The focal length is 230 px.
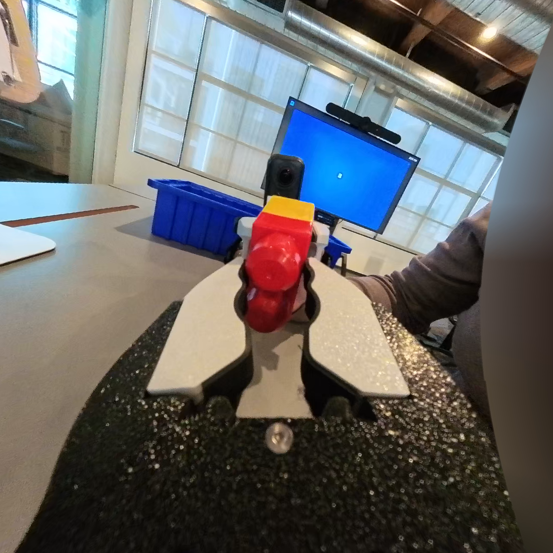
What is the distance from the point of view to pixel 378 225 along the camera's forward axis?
9.910 feet

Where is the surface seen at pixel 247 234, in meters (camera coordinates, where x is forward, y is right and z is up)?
(0.174, -0.021, 0.031)

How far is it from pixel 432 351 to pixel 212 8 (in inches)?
196.18

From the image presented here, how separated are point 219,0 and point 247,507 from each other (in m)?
4.184

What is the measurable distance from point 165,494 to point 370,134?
326.7 cm

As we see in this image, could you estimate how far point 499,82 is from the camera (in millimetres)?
3001

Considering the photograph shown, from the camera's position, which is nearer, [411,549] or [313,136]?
[411,549]

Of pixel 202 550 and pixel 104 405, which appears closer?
pixel 202 550

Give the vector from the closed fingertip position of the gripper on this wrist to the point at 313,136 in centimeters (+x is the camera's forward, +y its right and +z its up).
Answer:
(245.8, 41.5, 156.6)

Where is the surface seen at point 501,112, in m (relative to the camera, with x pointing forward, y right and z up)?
(3.131, 3.034, 2.214)

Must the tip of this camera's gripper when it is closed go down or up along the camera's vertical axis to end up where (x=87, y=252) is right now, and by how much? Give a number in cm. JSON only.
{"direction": "up", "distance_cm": 2.4}

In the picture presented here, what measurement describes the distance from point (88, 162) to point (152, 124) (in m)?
1.092

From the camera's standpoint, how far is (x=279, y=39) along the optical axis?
10.886 feet

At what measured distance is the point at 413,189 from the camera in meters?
4.205

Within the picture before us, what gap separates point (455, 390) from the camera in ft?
0.207

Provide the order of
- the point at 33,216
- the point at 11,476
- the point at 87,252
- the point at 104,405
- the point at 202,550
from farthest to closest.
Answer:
the point at 33,216, the point at 87,252, the point at 11,476, the point at 104,405, the point at 202,550

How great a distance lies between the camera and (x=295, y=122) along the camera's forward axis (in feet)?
8.341

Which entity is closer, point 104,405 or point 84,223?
point 104,405

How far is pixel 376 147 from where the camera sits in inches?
106.09

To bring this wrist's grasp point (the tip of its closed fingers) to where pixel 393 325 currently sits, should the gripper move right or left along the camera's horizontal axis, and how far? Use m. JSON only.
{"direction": "right", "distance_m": 0.042}

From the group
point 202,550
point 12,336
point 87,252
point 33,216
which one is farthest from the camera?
point 33,216

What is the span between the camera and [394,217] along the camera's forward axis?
4349 mm

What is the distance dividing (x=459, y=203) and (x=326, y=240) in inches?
218.10

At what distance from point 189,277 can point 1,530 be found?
0.271 m

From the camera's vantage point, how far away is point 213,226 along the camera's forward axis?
45.7cm

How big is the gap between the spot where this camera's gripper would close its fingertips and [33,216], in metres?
0.433

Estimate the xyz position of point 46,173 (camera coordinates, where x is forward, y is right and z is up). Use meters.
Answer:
(3.145, -3.122, 1.392)
